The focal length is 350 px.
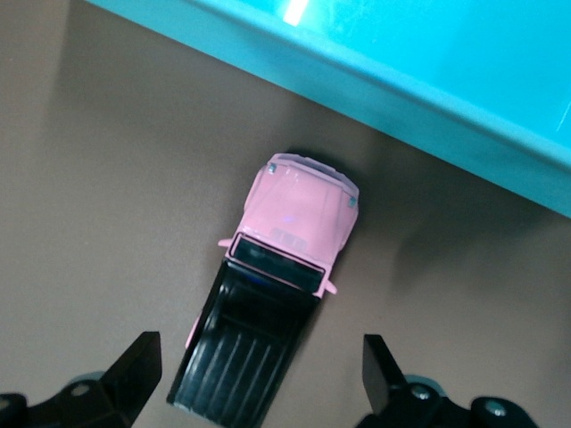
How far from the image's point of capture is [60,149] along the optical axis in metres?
0.175

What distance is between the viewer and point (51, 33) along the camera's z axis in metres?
0.169

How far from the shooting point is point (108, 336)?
0.607 ft

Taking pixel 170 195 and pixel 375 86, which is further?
pixel 170 195

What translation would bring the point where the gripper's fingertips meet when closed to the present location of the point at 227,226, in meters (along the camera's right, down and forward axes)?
(-0.020, -0.054, 0.009)

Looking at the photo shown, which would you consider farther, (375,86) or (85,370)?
(85,370)

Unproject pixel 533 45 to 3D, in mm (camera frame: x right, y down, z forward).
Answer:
(111, -77, 154)

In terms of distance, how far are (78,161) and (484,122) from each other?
181 millimetres

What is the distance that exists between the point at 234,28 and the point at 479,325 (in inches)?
6.65

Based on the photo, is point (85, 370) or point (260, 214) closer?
point (260, 214)

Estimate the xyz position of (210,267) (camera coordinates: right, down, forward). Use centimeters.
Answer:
(-4.0, 2.6, 17.6)

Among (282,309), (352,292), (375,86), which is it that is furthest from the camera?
(352,292)

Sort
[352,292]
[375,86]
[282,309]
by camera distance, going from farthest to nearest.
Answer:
[352,292] > [282,309] > [375,86]

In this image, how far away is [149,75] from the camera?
0.549 feet

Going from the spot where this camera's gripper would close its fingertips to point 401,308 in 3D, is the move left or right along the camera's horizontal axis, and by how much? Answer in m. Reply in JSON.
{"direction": "right", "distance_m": 0.067}

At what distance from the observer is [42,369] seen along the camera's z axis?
0.625ft

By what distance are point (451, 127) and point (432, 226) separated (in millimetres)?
78

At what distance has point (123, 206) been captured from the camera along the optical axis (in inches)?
6.94

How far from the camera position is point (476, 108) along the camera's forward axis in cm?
8.3

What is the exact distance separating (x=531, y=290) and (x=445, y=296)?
40 millimetres

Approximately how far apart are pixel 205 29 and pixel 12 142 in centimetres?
13.3

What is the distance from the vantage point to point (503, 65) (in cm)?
15.7

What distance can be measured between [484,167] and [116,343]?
0.199m

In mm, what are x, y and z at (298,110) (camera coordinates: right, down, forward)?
(5, -50, 164)

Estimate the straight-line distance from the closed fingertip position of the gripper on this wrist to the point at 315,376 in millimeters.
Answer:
38

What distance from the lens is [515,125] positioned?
3.28 inches

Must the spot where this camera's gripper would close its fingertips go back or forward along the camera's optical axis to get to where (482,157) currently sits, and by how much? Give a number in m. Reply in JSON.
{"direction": "back", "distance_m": 0.044}
